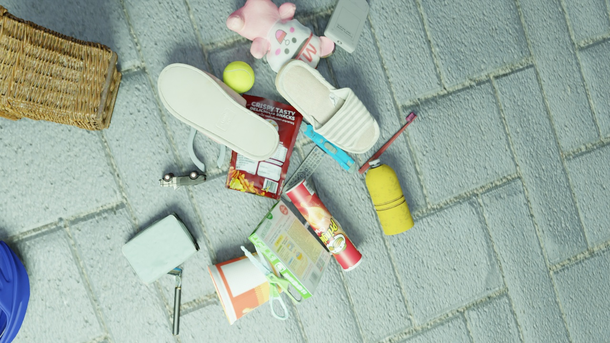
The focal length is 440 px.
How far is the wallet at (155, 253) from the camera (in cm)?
88.6
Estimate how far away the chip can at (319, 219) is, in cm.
93.1
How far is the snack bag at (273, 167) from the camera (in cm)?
91.9
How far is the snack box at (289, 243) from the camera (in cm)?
88.7
